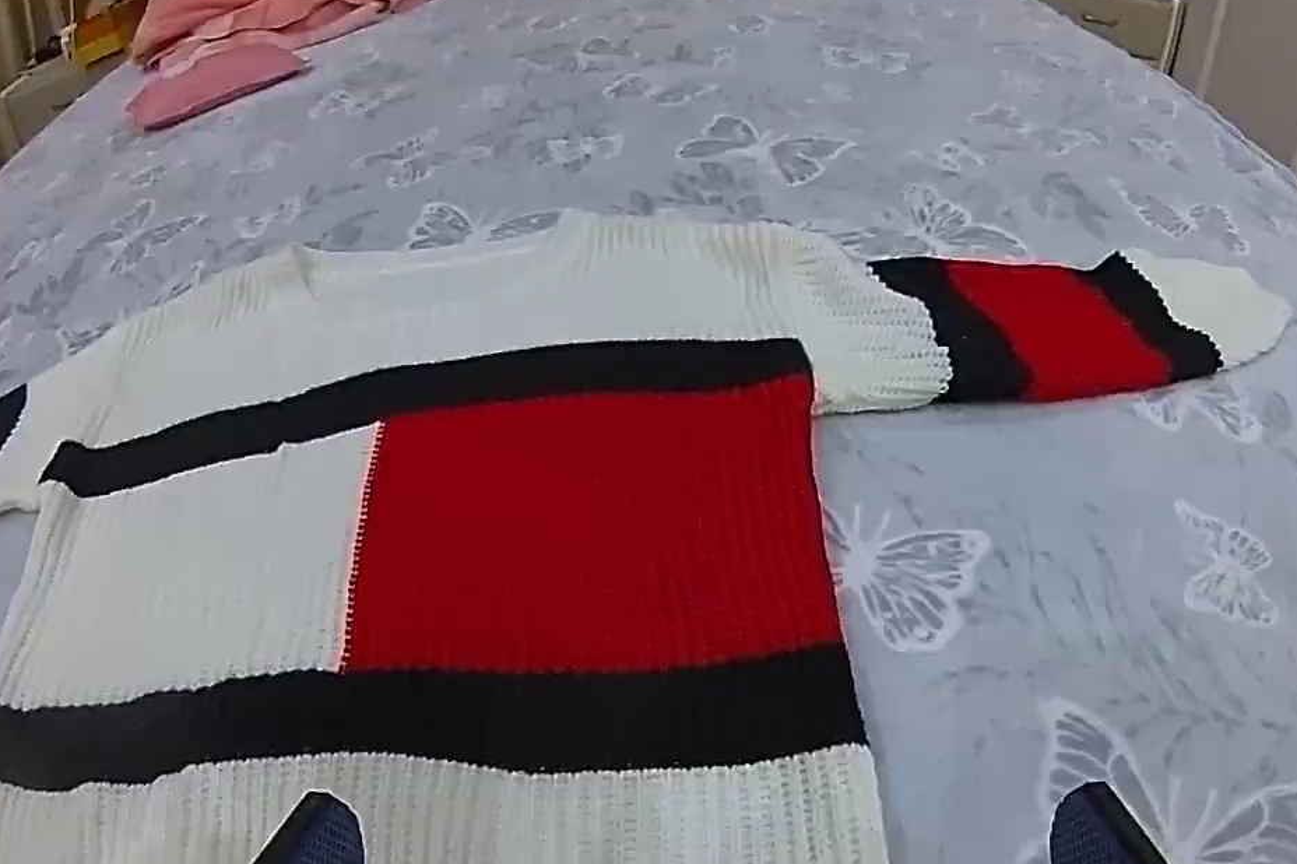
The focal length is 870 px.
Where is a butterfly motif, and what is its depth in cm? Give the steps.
Position in the image: (909, 585)
Opposite edges: (831, 571), (966, 597)
Apparent size = sqrt((966 - 831)**2 + (597 - 571)**2) = 137 px
Real size ~ 6.2 cm
Distance = focal length * real size / apparent size = 870 * 6.2 / 137 = 39.4 cm
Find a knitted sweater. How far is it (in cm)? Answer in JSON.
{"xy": [466, 547], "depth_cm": 38.2}
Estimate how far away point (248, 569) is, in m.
0.375
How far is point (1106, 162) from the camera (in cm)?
71.0
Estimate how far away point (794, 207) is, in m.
0.611
